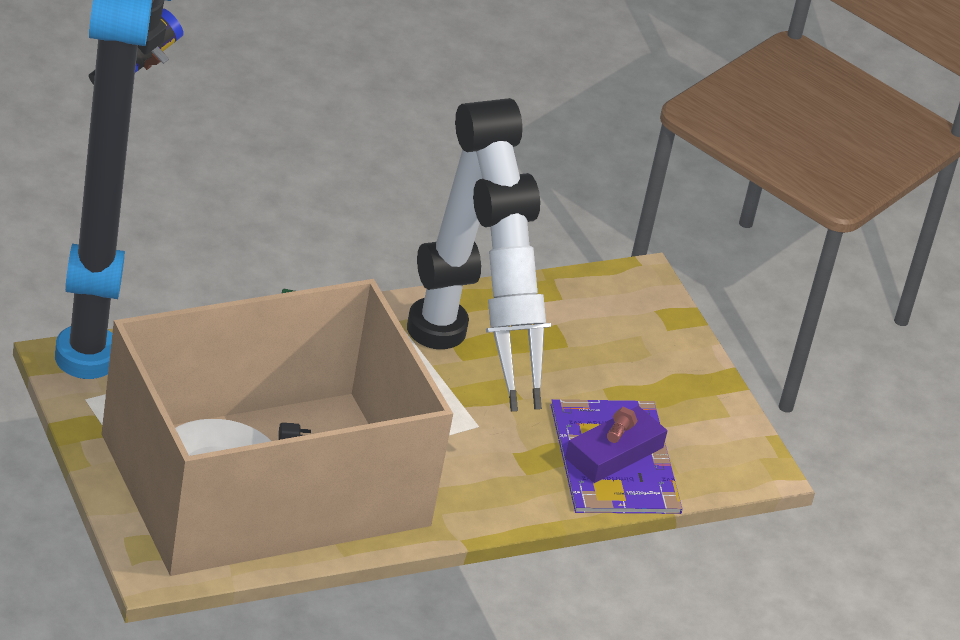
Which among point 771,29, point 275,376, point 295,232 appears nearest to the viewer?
point 275,376

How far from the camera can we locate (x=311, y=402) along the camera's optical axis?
5127 millimetres

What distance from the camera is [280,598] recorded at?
579.5cm

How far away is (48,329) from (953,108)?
206.1cm

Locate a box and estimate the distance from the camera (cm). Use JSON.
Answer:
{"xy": [619, 454], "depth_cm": 507.6}

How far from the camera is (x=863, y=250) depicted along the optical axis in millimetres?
6765

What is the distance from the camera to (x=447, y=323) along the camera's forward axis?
5258 millimetres

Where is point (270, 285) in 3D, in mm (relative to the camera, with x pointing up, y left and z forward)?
(64, 390, 6411)

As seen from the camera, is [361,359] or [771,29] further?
[771,29]

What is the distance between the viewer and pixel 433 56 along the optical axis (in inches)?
277.15

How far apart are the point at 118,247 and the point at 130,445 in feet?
5.189

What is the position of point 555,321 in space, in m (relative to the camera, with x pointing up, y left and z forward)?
(-0.002, -0.118, 5.361)

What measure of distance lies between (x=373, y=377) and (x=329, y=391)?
100 mm

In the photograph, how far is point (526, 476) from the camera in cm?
508.0

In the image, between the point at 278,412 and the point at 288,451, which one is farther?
the point at 278,412

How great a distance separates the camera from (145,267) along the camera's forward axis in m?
6.396

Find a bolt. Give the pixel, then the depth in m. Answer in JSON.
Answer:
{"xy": [621, 424], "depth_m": 5.090}

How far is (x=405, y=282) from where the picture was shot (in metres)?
6.477

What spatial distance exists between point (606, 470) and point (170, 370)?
2.164 ft
